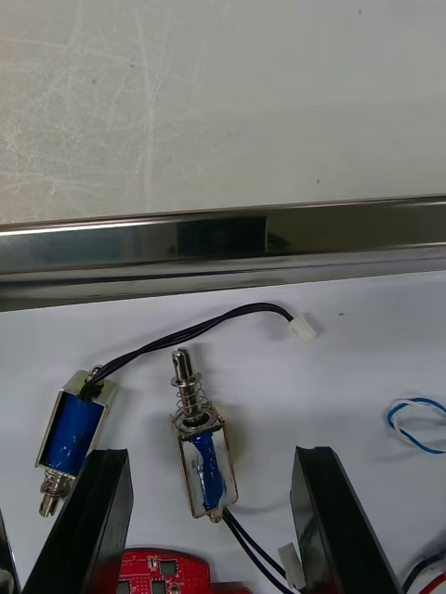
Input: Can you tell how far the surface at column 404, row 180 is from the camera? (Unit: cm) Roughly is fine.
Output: 11
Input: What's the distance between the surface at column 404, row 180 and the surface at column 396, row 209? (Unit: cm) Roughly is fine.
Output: 3
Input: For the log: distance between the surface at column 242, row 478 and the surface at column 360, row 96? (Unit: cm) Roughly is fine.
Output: 13
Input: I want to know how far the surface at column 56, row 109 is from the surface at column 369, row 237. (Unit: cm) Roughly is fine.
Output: 10
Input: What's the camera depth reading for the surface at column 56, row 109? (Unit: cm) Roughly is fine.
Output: 11
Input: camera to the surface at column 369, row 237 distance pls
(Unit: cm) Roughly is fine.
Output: 9
